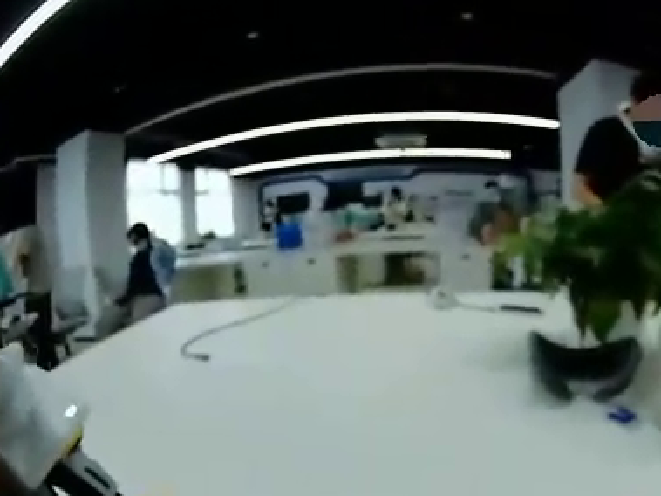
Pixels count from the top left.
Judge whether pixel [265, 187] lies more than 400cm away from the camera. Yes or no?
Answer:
Yes.
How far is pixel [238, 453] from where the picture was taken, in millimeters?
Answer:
381mm or so.
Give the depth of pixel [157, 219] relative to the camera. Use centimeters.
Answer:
482.9cm from the camera.
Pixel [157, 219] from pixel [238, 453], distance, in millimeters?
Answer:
approx 5072mm
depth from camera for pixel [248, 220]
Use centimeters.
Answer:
Looks like 550.7cm.
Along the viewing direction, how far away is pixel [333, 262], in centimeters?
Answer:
Close to 283.1cm.
